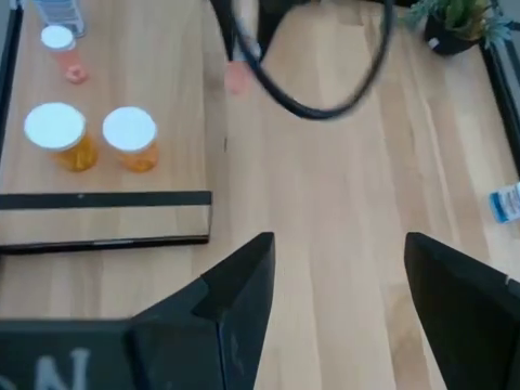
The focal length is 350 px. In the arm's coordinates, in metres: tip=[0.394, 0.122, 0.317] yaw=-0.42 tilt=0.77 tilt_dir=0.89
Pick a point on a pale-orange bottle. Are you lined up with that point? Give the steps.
Pale-orange bottle: at (55, 122)
Going straight down, the gripper lands at: (243, 306)
Offset right in the image ≈ -0.185 m
Offset up in the image ≈ 0.142 m
Image right, in the arm's axes = (cos(yaw), sin(yaw)) = (cos(-0.42), sin(-0.42)) = (0.913, -0.408)
Image up, in the arm's axes = (-sin(yaw), cos(yaw)) = (0.408, 0.913)
Move = offset right * image right + offset up * image up = -0.185 * (0.913, -0.408) + 0.142 * (0.408, 0.913) = (-0.111, 0.205) m
Goal = tip + move = (0.394, 0.122) + (-0.111, 0.205) = (0.283, 0.327) m
Length of the move = sqrt((-0.111)^2 + 0.205^2) = 0.233 m
Lined up (within 0.02 m)? 0.233 >= 0.02, so no
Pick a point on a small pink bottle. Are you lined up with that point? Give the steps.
Small pink bottle: at (57, 36)
Going straight down, the gripper lands at: (243, 306)
Offset right in the image ≈ -0.207 m
Offset up in the image ≈ 0.237 m
Image right, in the arm's axes = (cos(yaw), sin(yaw)) = (cos(-0.42), sin(-0.42)) = (0.913, -0.408)
Image up, in the arm's axes = (-sin(yaw), cos(yaw)) = (0.408, 0.913)
Move = offset right * image right + offset up * image up = -0.207 * (0.913, -0.408) + 0.237 * (0.408, 0.913) = (-0.092, 0.301) m
Goal = tip + move = (0.394, 0.122) + (-0.092, 0.301) = (0.302, 0.423) m
Length of the move = sqrt((-0.092)^2 + 0.301^2) = 0.315 m
Lined up (within 0.02 m)? 0.315 >= 0.02, so no
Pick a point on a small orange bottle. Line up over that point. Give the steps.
Small orange bottle: at (130, 129)
Going straight down, the gripper lands at: (243, 306)
Offset right in the image ≈ -0.124 m
Offset up in the image ≈ 0.146 m
Image right, in the arm's axes = (cos(yaw), sin(yaw)) = (cos(-0.42), sin(-0.42)) = (0.913, -0.408)
Image up, in the arm's axes = (-sin(yaw), cos(yaw)) = (0.408, 0.913)
Move = offset right * image right + offset up * image up = -0.124 * (0.913, -0.408) + 0.146 * (0.408, 0.913) = (-0.054, 0.184) m
Goal = tip + move = (0.394, 0.122) + (-0.054, 0.184) = (0.340, 0.306) m
Length of the move = sqrt((-0.054)^2 + 0.184^2) = 0.192 m
Lined up before moving (within 0.02 m)? 0.192 >= 0.02, so no
